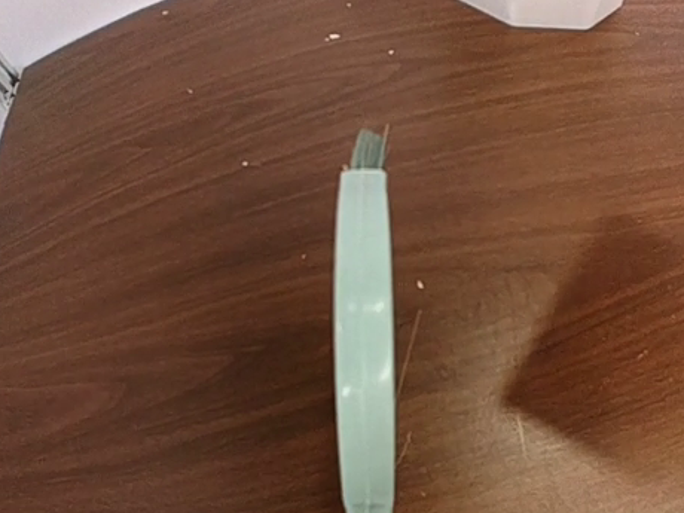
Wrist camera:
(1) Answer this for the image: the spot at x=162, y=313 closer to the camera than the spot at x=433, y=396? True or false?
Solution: false
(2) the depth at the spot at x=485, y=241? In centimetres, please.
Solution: 28.0 cm
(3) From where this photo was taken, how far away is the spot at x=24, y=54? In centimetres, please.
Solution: 51.7 cm
